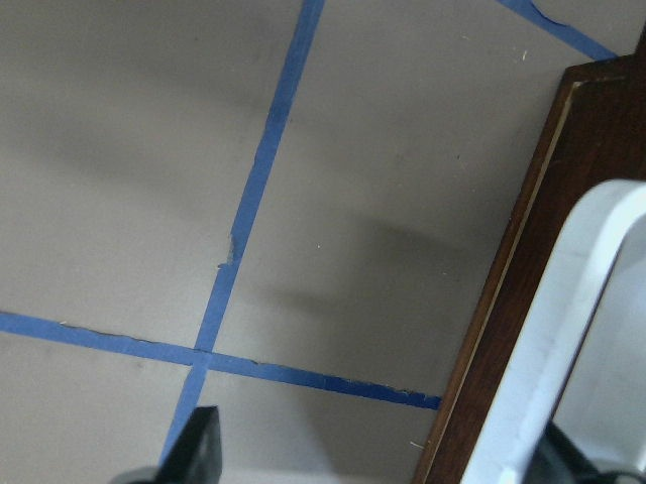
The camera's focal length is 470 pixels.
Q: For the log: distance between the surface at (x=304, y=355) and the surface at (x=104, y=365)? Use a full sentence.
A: From the surface at (x=304, y=355) to the surface at (x=104, y=365) it is 4.2 inches.
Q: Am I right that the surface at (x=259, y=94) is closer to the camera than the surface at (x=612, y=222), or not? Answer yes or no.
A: no
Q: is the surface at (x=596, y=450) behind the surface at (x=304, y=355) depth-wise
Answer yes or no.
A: no
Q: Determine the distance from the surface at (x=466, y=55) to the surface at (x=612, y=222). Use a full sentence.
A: From the surface at (x=466, y=55) to the surface at (x=612, y=222) it is 6.5 inches.
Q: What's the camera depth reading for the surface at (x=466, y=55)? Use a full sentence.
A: Looking through the camera, the surface at (x=466, y=55) is about 10.4 inches away.
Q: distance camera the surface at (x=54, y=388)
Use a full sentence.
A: The surface at (x=54, y=388) appears at a camera distance of 9.2 inches.
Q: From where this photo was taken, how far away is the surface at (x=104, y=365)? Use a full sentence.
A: The range from the camera to the surface at (x=104, y=365) is 9.4 inches.
